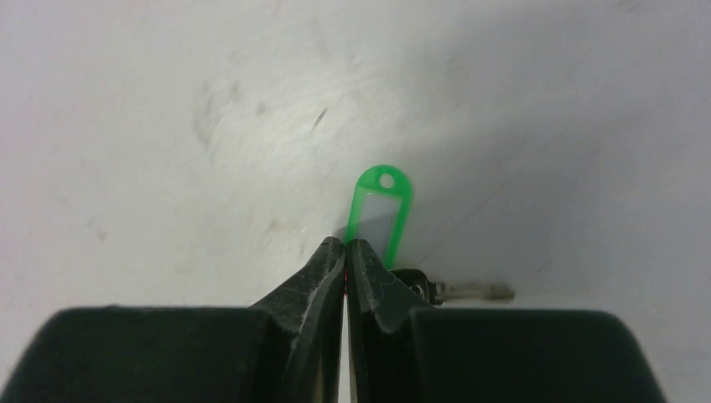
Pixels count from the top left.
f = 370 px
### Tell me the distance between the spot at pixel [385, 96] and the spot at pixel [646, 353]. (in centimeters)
Around 13.7 centimeters

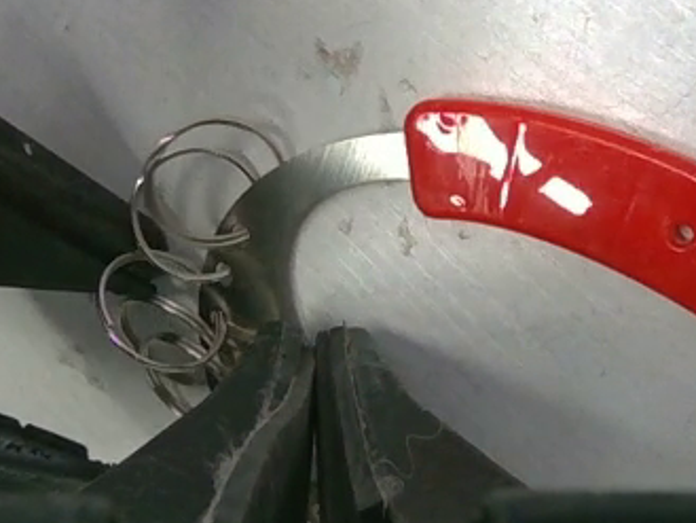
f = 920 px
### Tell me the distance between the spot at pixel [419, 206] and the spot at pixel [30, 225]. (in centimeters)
Around 6.3 centimeters

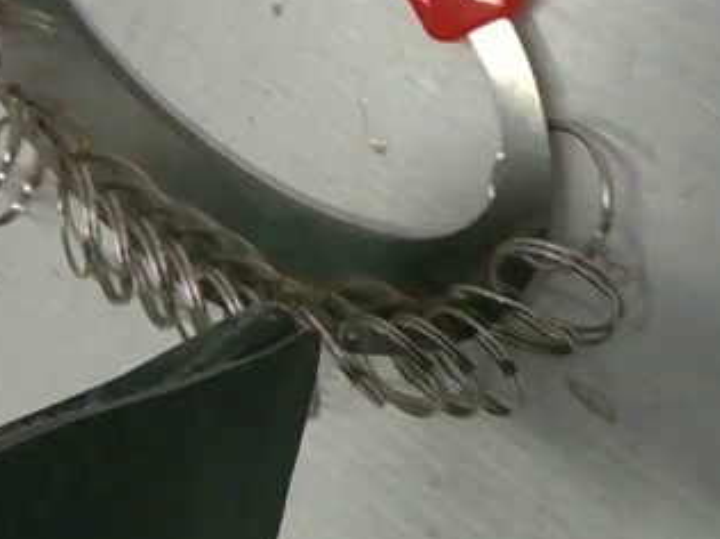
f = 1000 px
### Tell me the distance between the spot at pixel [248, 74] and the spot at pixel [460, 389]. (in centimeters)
Around 6.7 centimeters

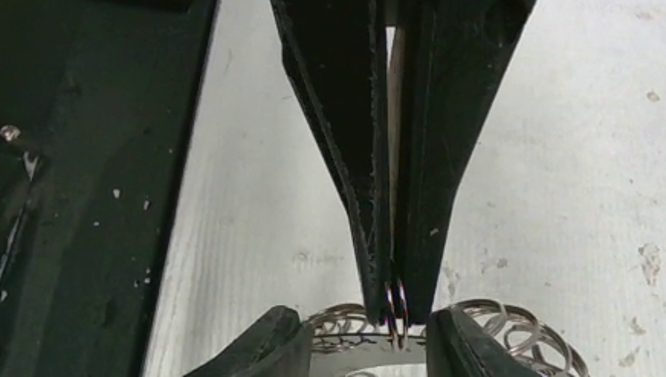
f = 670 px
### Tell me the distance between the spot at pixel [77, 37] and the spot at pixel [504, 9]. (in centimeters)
Around 28.4 centimeters

